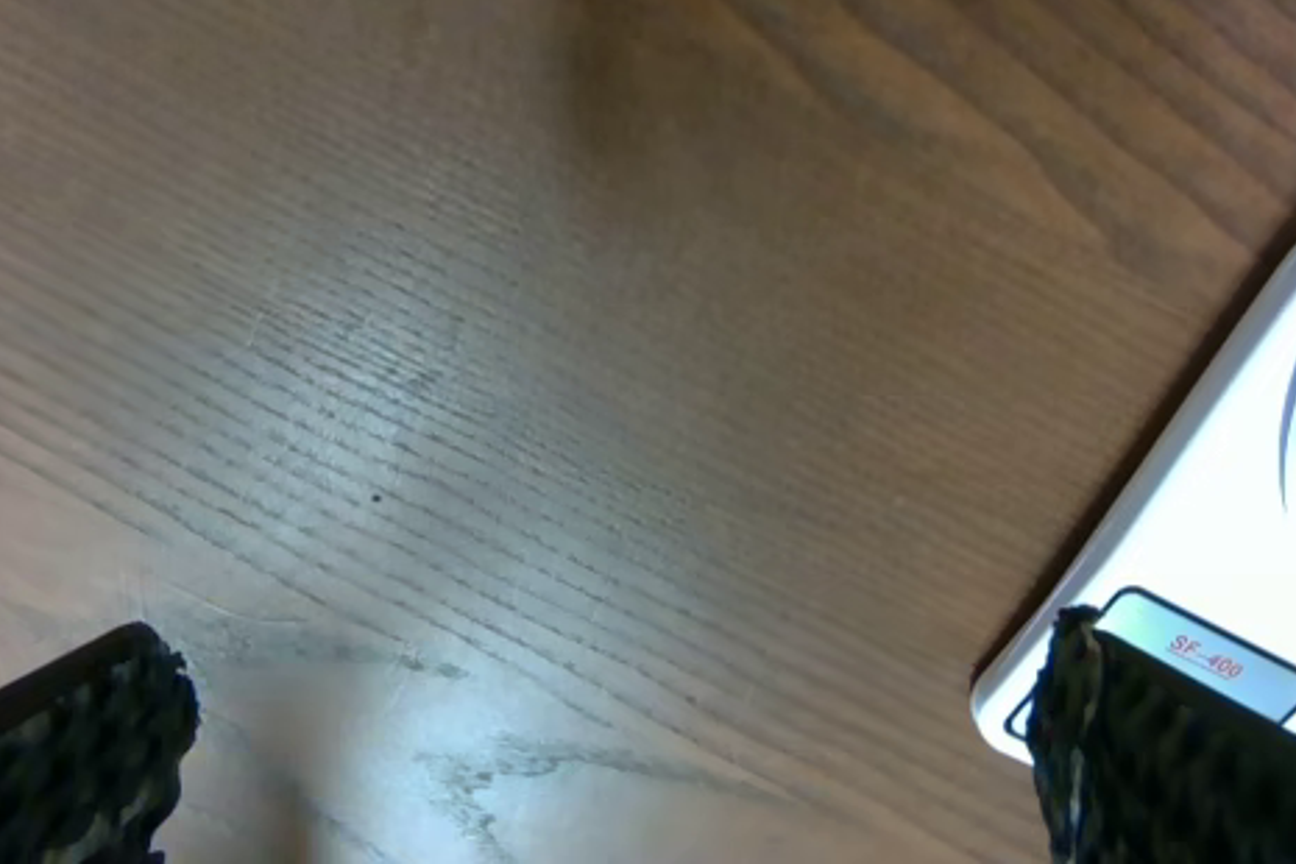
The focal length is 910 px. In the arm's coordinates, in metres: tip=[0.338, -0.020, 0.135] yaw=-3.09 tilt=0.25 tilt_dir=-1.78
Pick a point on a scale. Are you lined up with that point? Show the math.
Scale: pixel (1250, 569)
Going straight down, the gripper lands at: (574, 375)
Gap right in the image ≈ 0.172 m
Gap up in the image ≈ -0.046 m
Image right, in the arm's axes = (cos(yaw), sin(yaw)) = (cos(-3.09), sin(-3.09)) = (-0.999, -0.052)
Image up, in the arm's axes = (-sin(yaw), cos(yaw)) = (0.052, -0.999)
Move = gap right × image right + gap up × image up = 0.172 × (-0.999, -0.052) + (-0.046) × (0.052, -0.999) = (-0.174, 0.037) m
Target = tip + move = (0.338, -0.020) + (-0.174, 0.037) = (0.164, 0.017) m
Length of the move = √((-0.174)² + 0.037²) = 0.178 m
Lined up (within 0.02 m)? 0.178 ≥ 0.02, so no
